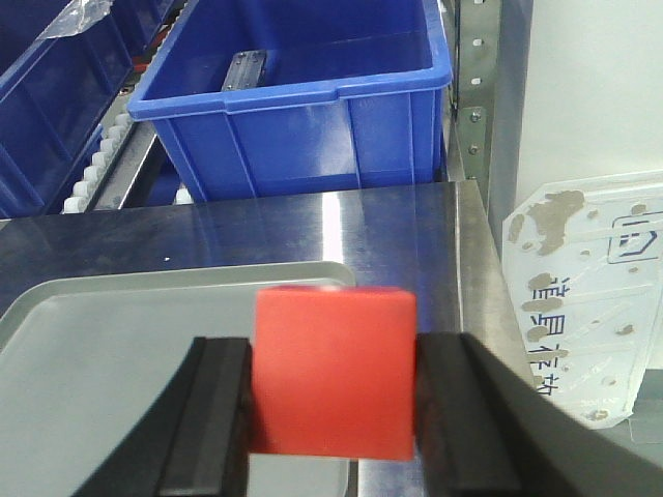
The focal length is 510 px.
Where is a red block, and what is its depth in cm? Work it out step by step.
Pixel: (333, 380)
Edge pixels: (331, 455), (335, 287)
Span in the image = sqrt((335 - 331)^2 + (455 - 287)^2) = 168 px
Real span: about 3.7 cm
Distance = focal length * real span / span in the image = 510 * 3.7 / 168 = 11.2 cm
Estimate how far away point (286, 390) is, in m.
0.107
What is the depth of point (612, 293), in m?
0.930
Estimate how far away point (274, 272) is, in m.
0.488
